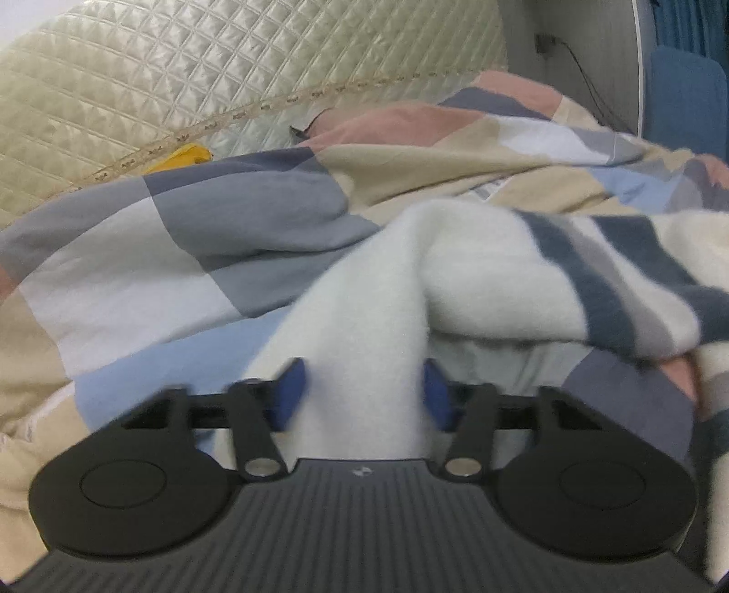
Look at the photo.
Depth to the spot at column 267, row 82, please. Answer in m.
Roughly 0.526 metres.
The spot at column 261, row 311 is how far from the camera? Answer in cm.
Roughly 23.4 centimetres.
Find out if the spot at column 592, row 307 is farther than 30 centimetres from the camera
No.
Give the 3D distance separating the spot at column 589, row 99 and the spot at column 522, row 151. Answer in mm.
Roughly 1116 millimetres.
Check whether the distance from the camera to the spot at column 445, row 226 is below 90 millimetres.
No.
